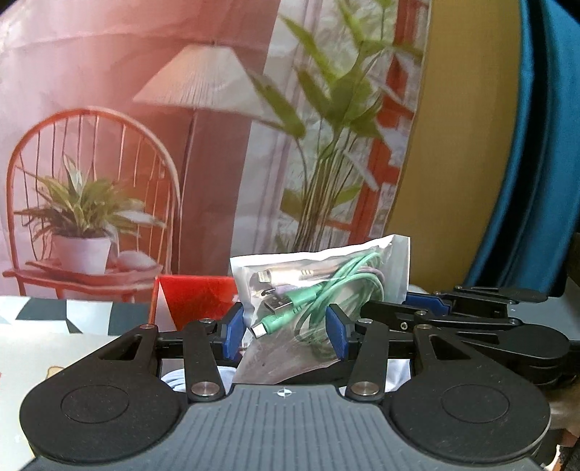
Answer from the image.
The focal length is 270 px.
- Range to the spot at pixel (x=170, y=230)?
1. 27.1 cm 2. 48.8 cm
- 2. 48.8 cm
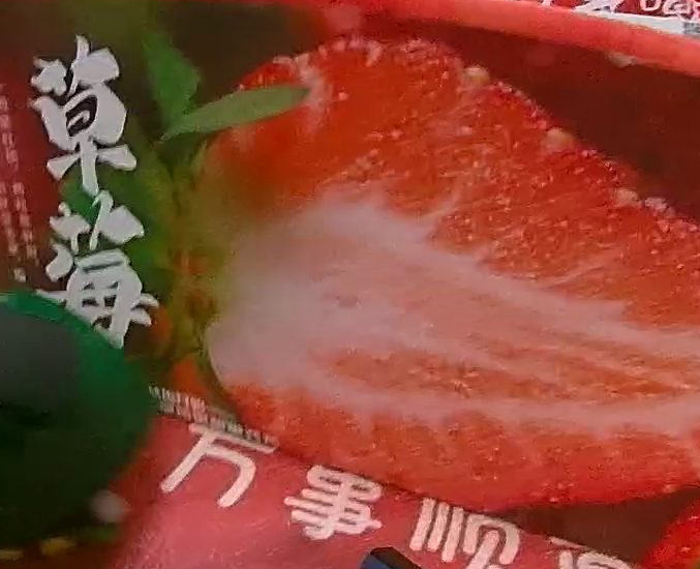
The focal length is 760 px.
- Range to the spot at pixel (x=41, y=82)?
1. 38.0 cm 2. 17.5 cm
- 2. 17.5 cm
